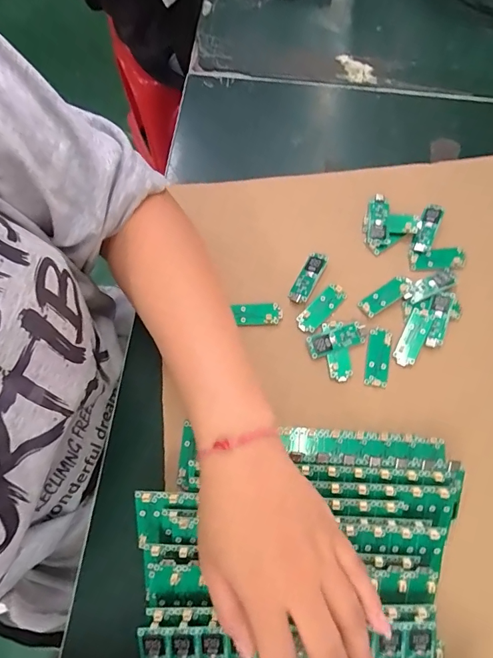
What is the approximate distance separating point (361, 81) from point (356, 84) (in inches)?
0.56

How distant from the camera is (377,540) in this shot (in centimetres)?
26.7

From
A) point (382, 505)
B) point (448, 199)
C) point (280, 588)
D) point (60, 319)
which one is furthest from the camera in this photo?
point (448, 199)

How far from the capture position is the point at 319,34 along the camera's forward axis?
44.8cm

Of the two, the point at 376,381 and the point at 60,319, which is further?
the point at 376,381

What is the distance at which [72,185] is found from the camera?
0.253 meters

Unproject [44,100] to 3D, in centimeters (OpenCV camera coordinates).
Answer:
(-11.3, -12.8, 23.9)

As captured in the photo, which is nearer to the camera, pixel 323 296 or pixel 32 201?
pixel 32 201

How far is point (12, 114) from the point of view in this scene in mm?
219

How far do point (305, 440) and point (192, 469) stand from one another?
89 mm

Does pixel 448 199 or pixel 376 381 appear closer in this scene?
pixel 376 381

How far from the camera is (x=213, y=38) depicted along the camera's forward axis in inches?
17.33

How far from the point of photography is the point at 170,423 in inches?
12.73

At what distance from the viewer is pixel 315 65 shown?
0.436 m

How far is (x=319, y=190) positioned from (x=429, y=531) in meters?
0.298

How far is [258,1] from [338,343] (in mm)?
397

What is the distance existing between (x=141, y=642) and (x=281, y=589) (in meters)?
0.118

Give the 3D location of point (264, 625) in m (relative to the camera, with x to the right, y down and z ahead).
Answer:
(0.010, 0.150, 0.197)

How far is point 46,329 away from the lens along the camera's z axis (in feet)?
0.756

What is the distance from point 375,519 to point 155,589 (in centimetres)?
15.9

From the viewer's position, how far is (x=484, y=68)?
41.4 cm

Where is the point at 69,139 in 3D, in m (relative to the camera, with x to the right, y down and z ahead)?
(-0.103, -0.110, 0.247)

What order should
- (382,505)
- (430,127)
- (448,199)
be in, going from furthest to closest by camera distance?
(430,127) → (448,199) → (382,505)
